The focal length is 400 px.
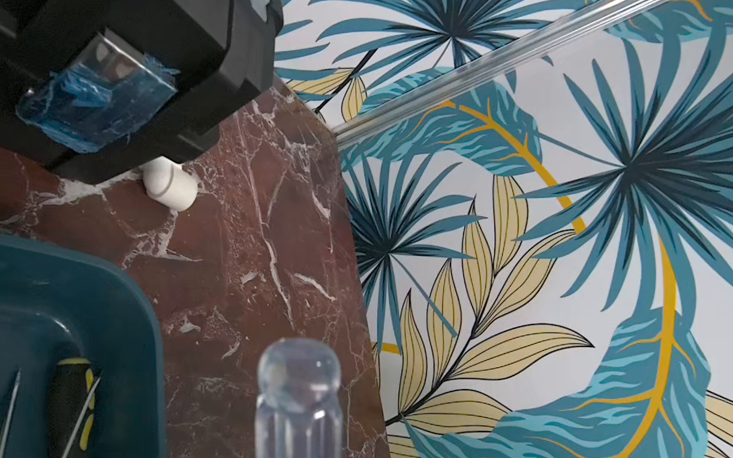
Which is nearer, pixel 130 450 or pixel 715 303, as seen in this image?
pixel 130 450

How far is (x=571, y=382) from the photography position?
0.686m

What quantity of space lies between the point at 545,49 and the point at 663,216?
331 millimetres

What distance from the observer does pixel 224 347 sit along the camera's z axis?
37.5 centimetres

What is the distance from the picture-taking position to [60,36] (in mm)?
154

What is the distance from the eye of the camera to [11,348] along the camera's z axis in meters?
0.197

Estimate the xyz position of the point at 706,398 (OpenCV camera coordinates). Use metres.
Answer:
(0.453, 0.220, 0.630)

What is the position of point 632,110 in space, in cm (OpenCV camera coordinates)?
(41.5, -17.5, 74.8)

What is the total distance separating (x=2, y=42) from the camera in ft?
0.484

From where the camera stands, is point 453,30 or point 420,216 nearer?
point 453,30

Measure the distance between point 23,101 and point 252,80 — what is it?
11.6 cm

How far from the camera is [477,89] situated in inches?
33.52

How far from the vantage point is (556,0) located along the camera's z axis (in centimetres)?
75.7

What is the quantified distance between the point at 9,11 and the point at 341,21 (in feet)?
1.881

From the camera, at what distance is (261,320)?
0.444 m

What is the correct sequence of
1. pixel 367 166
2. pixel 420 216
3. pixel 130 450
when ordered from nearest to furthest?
1. pixel 130 450
2. pixel 420 216
3. pixel 367 166

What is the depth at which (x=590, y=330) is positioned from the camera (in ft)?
2.275

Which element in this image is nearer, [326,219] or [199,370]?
[199,370]

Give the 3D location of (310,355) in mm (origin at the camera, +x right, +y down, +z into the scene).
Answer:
(-10, 21, 69)

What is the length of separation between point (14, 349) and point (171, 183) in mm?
165

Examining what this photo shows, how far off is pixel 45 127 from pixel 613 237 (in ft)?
2.490

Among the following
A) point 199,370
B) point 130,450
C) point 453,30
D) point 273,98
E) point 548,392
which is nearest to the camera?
point 130,450

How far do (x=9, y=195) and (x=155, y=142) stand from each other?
10.5cm
